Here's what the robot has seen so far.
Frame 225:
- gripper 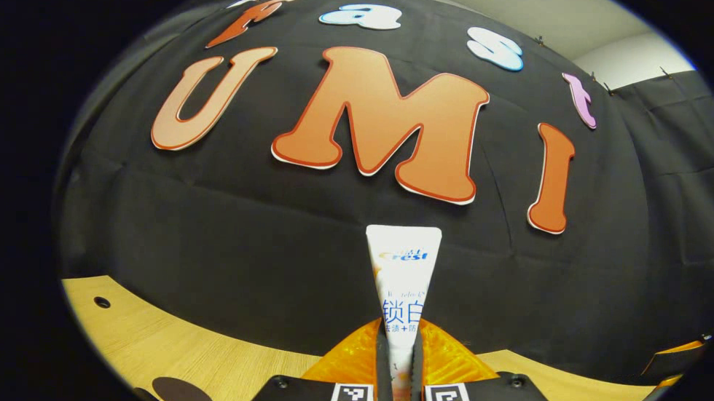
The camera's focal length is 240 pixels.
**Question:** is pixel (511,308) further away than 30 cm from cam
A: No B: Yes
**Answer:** B

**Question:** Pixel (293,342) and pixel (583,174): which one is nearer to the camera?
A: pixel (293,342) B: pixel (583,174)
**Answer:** A

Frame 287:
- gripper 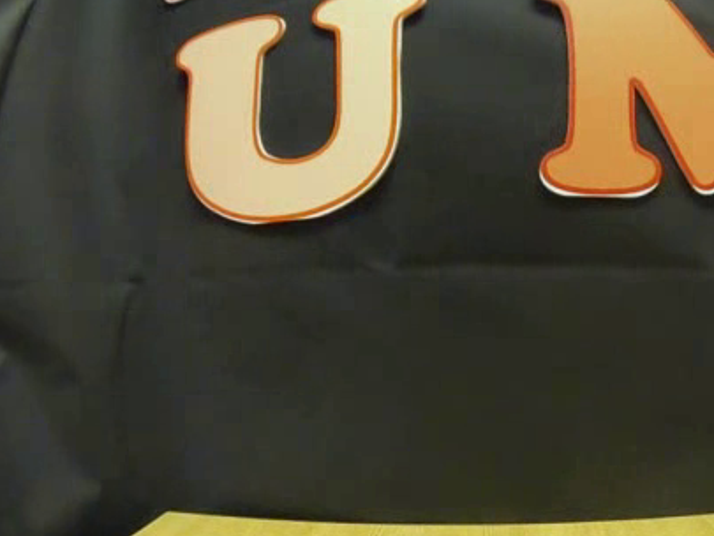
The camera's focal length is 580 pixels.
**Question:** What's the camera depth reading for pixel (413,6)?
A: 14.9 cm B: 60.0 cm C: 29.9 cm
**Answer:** B

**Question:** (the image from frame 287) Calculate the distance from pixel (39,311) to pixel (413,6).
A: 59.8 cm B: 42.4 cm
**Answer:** A

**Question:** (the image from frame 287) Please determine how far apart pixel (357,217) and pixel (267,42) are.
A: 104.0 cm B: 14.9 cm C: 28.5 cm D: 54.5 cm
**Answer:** C

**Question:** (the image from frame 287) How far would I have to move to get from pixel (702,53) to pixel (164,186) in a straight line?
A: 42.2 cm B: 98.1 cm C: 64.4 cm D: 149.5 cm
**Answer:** C

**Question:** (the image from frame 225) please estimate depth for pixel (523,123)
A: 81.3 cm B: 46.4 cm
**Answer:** B

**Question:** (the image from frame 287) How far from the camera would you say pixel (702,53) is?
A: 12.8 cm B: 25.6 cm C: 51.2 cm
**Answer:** C

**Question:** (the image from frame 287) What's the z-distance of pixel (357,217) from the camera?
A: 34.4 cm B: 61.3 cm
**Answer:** B

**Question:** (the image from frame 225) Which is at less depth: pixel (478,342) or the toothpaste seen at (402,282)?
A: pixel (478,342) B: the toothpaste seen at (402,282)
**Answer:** B

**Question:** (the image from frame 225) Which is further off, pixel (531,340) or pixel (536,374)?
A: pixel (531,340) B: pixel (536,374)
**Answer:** A

